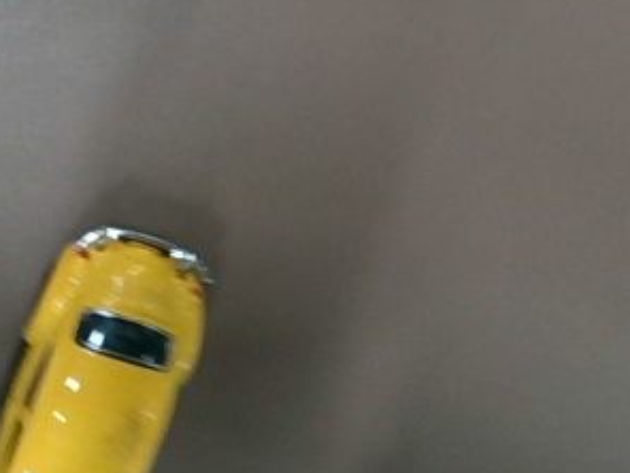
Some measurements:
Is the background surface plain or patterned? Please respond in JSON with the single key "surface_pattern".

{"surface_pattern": "plain"}

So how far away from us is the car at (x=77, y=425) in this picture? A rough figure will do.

approximately 21cm

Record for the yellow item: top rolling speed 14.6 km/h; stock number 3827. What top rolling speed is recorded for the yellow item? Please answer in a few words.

14.6 km/h

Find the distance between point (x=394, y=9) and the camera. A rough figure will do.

approximately 24cm

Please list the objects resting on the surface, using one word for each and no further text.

Car

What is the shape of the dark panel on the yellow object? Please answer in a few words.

A rounded rectangle

